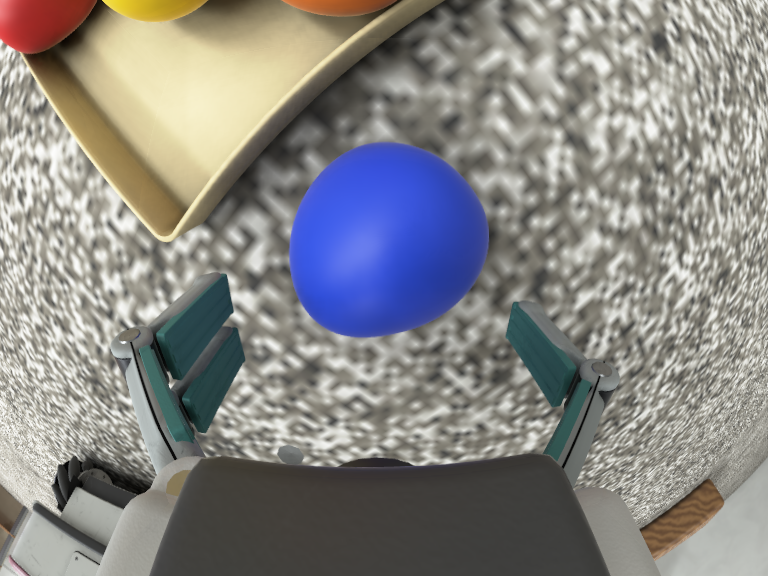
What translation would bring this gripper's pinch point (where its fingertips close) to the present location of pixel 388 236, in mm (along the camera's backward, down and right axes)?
(45, -28, 6)

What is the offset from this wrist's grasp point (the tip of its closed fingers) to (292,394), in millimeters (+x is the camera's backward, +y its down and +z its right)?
(-80, 62, -61)

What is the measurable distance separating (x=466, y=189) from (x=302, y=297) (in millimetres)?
67

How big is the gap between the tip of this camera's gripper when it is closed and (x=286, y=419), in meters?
0.15

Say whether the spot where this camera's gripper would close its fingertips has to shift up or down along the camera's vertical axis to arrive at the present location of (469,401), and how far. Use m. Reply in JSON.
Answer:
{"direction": "down", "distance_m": 0.070}

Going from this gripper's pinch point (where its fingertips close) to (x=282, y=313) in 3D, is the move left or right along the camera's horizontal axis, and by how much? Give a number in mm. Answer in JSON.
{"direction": "left", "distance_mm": 56}

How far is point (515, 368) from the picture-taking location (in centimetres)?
20.8

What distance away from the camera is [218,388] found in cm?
10.8

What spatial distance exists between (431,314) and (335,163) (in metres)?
0.07

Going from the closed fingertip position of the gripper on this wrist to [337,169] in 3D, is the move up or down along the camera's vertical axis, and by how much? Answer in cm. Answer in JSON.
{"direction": "up", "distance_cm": 5.4}

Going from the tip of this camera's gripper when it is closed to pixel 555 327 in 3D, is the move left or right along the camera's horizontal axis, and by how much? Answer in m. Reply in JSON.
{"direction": "right", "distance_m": 0.071}

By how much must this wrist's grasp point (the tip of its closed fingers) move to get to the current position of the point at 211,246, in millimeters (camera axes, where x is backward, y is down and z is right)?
(-31, -38, -94)

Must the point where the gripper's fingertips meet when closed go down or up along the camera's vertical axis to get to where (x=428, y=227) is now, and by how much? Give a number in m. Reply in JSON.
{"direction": "up", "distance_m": 0.031}

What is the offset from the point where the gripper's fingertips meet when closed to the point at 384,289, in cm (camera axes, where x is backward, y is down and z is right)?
(3.9, -1.3, 0.5)

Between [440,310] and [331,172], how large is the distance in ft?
0.21

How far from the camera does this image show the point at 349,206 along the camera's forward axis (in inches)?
3.53

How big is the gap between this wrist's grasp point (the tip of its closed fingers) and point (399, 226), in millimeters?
56

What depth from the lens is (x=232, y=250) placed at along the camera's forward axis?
165mm

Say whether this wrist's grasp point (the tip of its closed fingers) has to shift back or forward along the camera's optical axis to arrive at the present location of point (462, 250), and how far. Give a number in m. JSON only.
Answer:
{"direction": "back", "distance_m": 0.033}

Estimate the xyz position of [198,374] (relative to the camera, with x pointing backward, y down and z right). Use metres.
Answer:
(-0.099, 0.031, -0.068)
